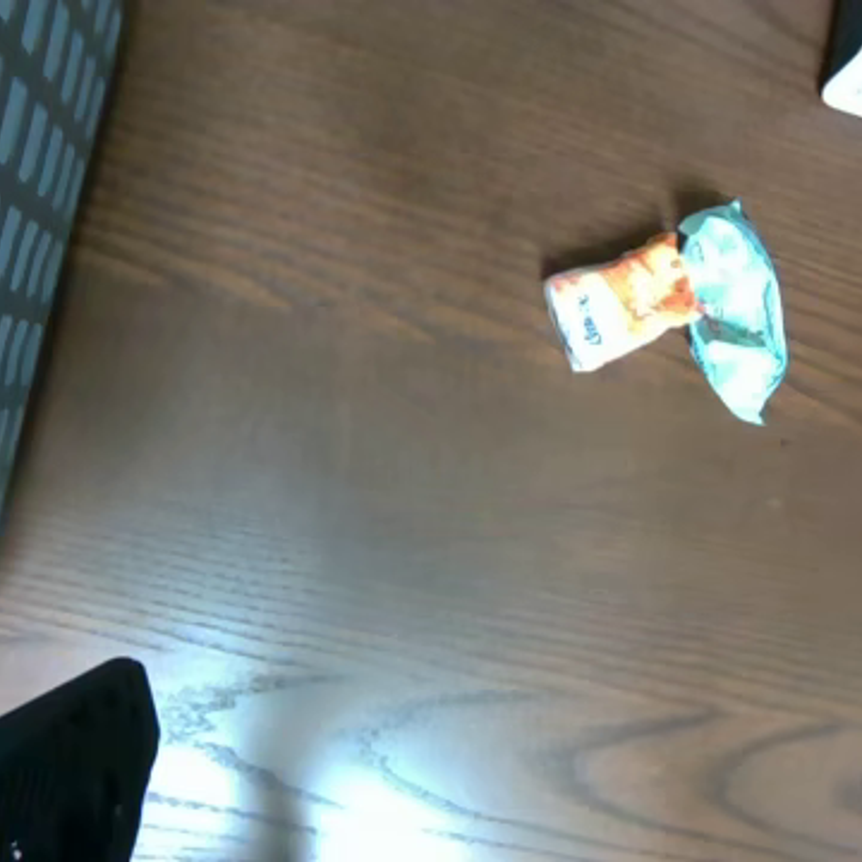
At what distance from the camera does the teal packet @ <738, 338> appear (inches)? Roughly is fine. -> Somewhere near 16 in.
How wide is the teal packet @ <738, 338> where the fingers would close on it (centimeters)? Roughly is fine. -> 4 cm or so.
